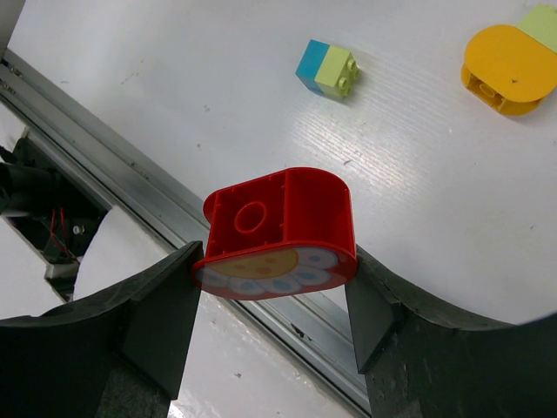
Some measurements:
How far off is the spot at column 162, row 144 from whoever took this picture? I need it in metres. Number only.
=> 0.382
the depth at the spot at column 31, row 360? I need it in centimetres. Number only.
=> 5.2
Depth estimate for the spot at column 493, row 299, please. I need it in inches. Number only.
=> 9.8
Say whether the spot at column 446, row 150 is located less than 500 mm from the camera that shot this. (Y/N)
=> Y
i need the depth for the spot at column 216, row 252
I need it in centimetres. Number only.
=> 12.0
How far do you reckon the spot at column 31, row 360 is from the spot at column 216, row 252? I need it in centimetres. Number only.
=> 6.9
